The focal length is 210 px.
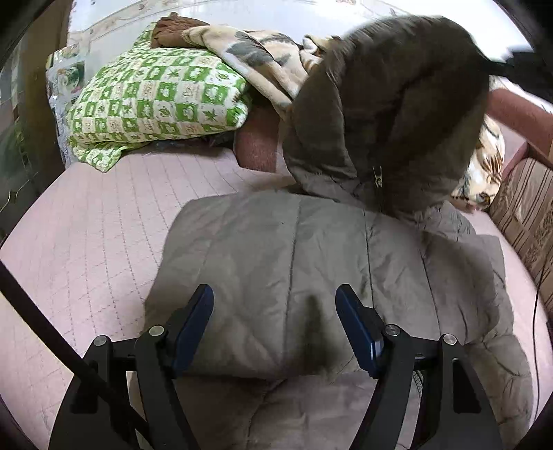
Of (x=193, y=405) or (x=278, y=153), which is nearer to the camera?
(x=193, y=405)

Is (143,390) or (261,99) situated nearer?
(143,390)

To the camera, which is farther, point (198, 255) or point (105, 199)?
point (105, 199)

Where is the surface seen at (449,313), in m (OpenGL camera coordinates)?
(0.166, -0.078, -0.142)

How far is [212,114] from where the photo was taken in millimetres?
311

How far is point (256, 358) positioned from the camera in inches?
4.61

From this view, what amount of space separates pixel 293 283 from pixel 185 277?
85 mm

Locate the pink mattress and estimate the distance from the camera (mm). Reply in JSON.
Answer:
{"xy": [104, 225], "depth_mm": 254}

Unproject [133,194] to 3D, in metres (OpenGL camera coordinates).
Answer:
(-0.250, 0.064, -0.312)

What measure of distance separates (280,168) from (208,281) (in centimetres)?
35.4

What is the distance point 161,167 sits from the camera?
373mm

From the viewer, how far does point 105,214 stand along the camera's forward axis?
271 millimetres

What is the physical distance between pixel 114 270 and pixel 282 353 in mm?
222

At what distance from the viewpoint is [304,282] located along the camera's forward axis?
151 mm

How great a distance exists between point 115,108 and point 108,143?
4.49 inches

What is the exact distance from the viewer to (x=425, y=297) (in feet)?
0.508

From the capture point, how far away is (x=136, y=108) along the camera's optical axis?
0.970 ft

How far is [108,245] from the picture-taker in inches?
9.02
